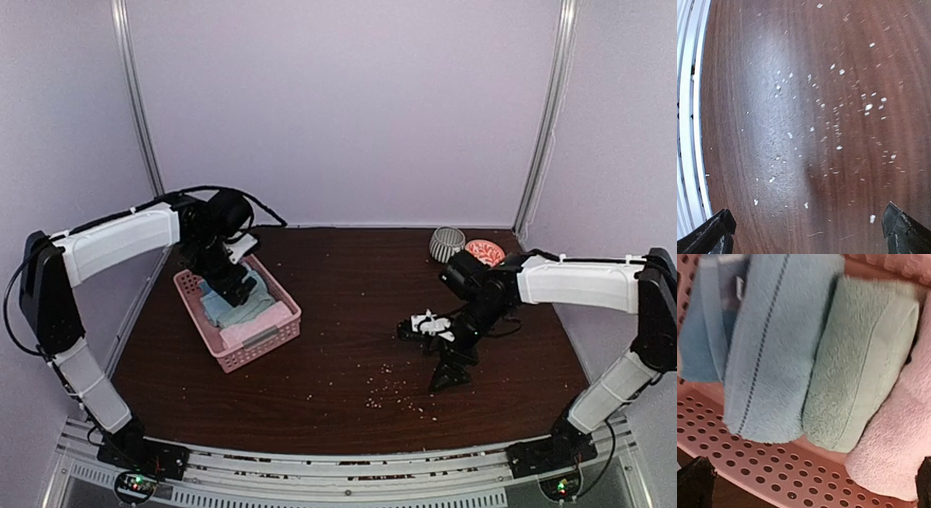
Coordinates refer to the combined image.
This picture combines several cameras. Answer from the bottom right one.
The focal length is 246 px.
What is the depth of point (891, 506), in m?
0.190
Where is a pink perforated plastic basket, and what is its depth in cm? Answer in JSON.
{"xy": [754, 475], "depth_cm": 18.5}
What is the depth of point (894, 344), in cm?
14.8
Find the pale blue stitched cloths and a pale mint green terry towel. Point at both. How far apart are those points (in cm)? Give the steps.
Pale blue stitched cloths: at (775, 333), depth: about 16.1 cm
Pale mint green terry towel: at (860, 362), depth: about 15.4 cm
Difference in the image plane: about 5.8 cm
Depth difference = 16.1 - 15.4 = 0.7 cm
Straight-line distance = sqrt(difference in the image plane^2 + depth difference^2) = sqrt(5.8^2 + 0.7^2) = 5.8 cm
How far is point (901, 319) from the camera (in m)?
0.138
